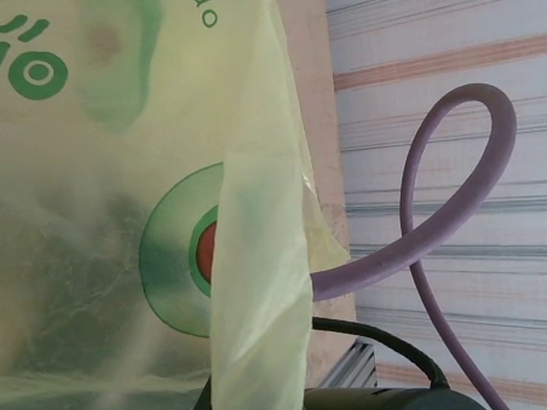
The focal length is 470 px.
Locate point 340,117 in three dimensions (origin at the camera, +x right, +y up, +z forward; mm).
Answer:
(115, 150, 822)

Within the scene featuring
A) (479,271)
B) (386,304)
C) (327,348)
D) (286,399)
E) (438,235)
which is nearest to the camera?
(286,399)

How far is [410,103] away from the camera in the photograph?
2.512 ft

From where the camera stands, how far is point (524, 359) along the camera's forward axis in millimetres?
763

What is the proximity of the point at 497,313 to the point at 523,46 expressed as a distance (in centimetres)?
40.4

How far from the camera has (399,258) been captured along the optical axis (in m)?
0.146

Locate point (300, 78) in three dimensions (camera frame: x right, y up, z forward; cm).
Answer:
(3.7, 17.6, 65.5)

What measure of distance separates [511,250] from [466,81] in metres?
0.265

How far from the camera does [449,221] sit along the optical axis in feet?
0.500

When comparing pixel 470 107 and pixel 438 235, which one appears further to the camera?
pixel 470 107

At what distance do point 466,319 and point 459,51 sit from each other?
425 millimetres

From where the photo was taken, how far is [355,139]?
81.8cm

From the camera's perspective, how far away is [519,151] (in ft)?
2.323

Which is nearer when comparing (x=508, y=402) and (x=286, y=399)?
(x=286, y=399)

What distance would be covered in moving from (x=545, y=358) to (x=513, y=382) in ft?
0.214

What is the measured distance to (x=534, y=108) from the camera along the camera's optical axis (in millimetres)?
689

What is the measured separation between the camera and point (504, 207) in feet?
2.399

